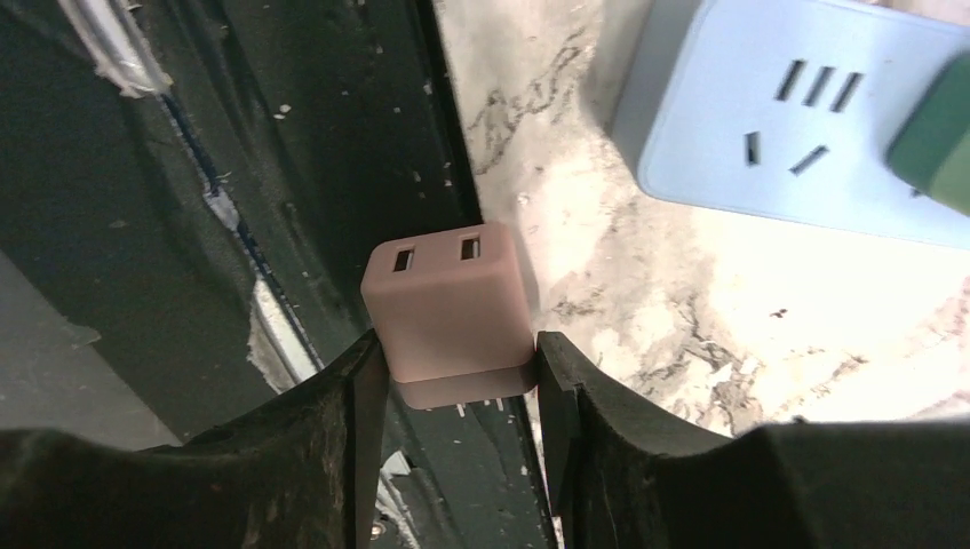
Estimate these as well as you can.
Q1. Can you estimate how far the pink plug at pixel (446,292) is from the blue power strip at pixel (790,127)? Reply in plain English.
A1. Roughly 0.083 m in a straight line.

Q2. When you look at this photo, can you tell me which of the two, the black mounting rail at pixel (344,137) or the blue power strip at pixel (790,127), is positioned farther away from the camera that took it? Reply in plain English.
A2. The black mounting rail.

Q3. Width of the pink plug at pixel (446,292) please. Reply in plain English.
A3. About 0.039 m.

Q4. Depth to the pink plug at pixel (446,292), please. Reply in plain English.
A4. I'd estimate 0.122 m.

